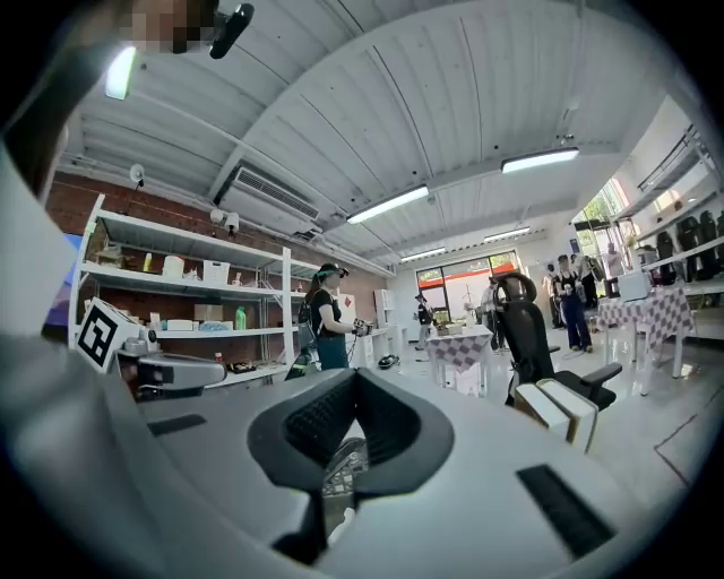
far object the spot at 363,134 vs the spot at 279,208: the spot at 279,208
farther one between the spot at 454,140 and the spot at 385,181: the spot at 385,181
distance camera to the spot at 442,202: 2.67 m
est. distance the spot at 459,328 to the spot at 385,181: 2.10 m
camera range to the spot at 459,328: 1.54 m
